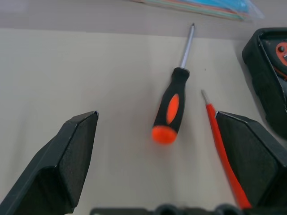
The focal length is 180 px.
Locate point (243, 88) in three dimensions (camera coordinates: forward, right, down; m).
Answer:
(0.213, 0.122, -0.025)

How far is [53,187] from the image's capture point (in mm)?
61

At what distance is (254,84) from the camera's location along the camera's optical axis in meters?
0.212

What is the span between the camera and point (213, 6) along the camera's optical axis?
26.1 centimetres

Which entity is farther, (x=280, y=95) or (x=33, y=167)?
(x=280, y=95)

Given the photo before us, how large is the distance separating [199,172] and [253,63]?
0.149 metres

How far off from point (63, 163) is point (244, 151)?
7.3 cm

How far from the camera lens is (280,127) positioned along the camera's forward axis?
180 millimetres

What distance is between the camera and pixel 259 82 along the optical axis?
0.667 feet

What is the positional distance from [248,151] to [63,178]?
0.237 feet

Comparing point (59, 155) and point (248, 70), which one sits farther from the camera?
point (248, 70)

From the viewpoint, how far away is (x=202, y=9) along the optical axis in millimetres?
258

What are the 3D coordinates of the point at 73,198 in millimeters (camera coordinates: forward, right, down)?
(67, -27, 35)

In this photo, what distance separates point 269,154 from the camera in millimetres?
62

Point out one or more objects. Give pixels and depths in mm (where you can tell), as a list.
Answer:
- screwdriver [170, 108]: 165 mm
- tester [222, 147]

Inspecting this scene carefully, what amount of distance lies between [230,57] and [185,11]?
9.8 cm

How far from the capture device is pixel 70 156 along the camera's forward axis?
0.215 feet

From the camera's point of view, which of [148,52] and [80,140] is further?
[148,52]
